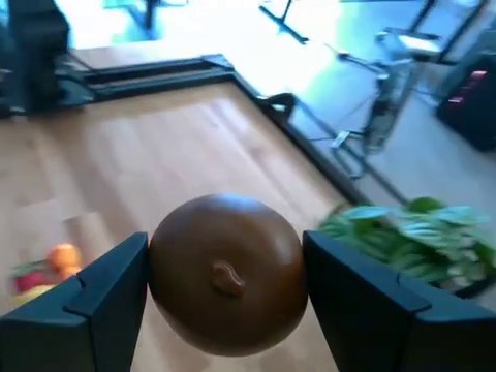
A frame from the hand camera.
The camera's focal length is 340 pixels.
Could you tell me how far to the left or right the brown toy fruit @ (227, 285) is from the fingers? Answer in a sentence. That's 0.004 meters to the left.
